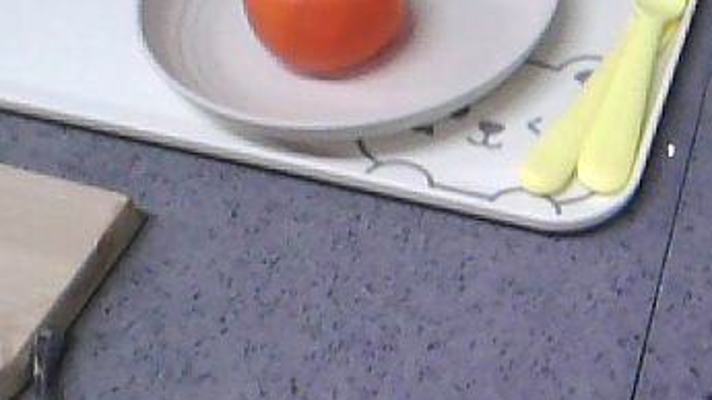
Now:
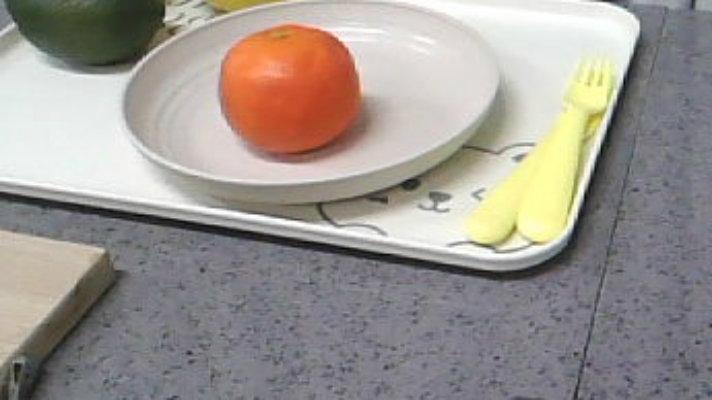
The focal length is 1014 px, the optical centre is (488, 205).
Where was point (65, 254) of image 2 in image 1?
[85, 201]
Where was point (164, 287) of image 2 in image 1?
[193, 235]
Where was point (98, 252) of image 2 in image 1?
[120, 200]
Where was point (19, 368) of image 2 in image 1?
[44, 341]
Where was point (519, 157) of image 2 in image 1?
[582, 76]
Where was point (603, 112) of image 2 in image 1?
[681, 16]
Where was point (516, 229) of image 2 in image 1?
[576, 176]
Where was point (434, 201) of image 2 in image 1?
[485, 133]
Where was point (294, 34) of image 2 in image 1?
out of view
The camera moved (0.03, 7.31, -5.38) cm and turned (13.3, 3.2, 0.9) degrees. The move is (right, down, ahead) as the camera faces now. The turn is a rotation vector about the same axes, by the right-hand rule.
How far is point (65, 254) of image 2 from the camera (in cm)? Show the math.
Same point in image 1: (85, 201)
Lens distortion: small
With the camera's turn undone = (85, 201) rotated by (-13.3, -3.2, -0.9) degrees = (7, 451)
Shift in y = 451 − 254 = 197 px
Pixels from centre = 451 − 205 = 246 px
Depth = (focal length × move down − pixels from centre × move ahead) / shift = (1014 × 7.31 − 246 × (-5.38)) / 197 = (7412.34 − (-1323.48)) / 197 = 8735.82 / 197 = 44.3 cm
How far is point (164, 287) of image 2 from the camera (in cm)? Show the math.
Same point in image 1: (193, 235)
Lens distortion: small
With the camera's turn undone = (193, 235) rotated by (-13.3, -3.2, -0.9) degrees = (121, 485)
Shift in y = 485 − 287 = 198 px
Pixels from centre = 485 − 205 = 280 px
Depth = (focal length × move down − pixels from centre × move ahead) / shift = (1014 × 7.31 − 280 × (-5.38)) / 198 = (7412.34 − (-1506.4)) / 198 = 8918.74 / 198 = 45.0 cm
